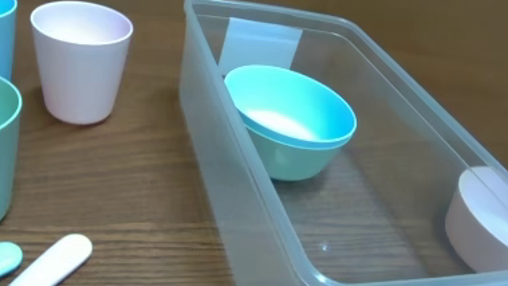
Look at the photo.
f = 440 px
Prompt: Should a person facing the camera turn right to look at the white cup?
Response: yes

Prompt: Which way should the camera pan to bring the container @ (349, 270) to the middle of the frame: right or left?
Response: right

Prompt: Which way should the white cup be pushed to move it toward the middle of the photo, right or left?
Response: right

